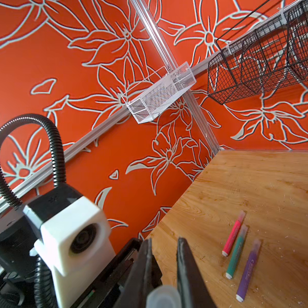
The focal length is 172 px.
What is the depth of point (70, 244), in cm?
9.8
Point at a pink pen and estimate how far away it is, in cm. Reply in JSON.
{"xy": [233, 233], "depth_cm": 47.8}
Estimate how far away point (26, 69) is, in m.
0.54
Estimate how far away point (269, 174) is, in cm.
58.2
